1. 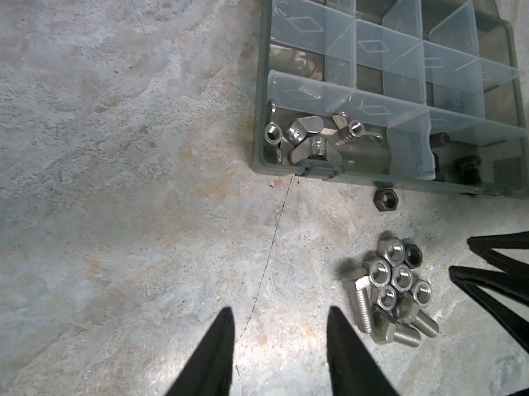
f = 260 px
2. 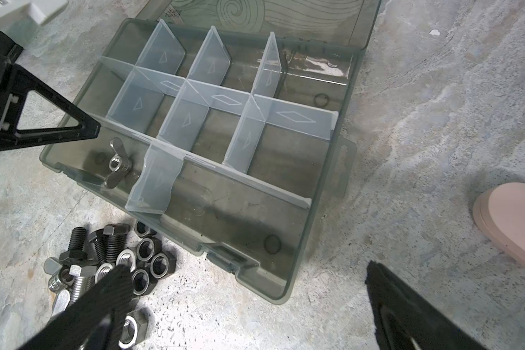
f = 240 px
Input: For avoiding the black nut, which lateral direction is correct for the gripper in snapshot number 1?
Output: Left.
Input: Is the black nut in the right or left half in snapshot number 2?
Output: Left.
